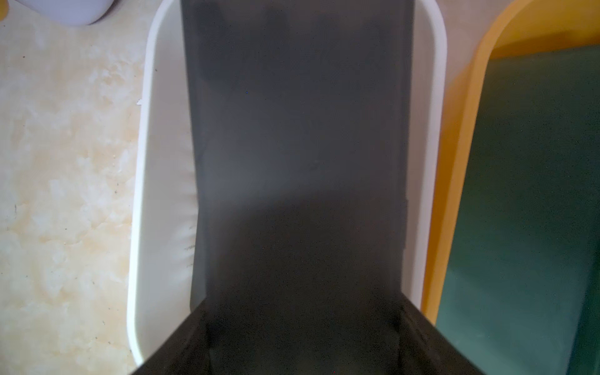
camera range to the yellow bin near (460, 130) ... 4.1 inches.
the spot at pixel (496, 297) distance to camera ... 4.8 inches.
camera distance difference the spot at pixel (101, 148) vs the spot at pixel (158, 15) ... 3.2 inches.
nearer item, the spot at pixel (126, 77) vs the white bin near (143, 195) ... The white bin near (143, 195).
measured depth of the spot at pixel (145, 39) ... 7.8 inches.
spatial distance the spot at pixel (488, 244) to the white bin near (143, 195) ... 8.2 inches.
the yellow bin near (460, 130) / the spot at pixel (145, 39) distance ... 10.4 inches.
